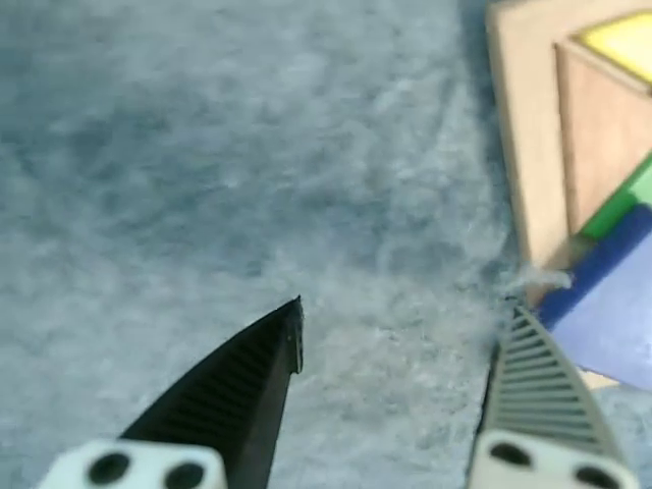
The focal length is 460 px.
**Range to the blue triangle seen at <611, 307> (cm)? Format: JSON**
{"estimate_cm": 12}

**Is point <288, 414> in excess of 40 centimeters from the lens? Format: JSON**
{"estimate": false}

**Identify the one closer to the camera: point <518, 287> or point <198, 427>. Format: JSON**
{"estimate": "point <198, 427>"}

**Which sits closer to the camera, point <625, 72> or point <371, 292>, in this frame? Format: JSON**
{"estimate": "point <625, 72>"}

**Estimate the distance between the camera and point <528, 167>. Measure in cm. Format: JSON**
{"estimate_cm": 11}

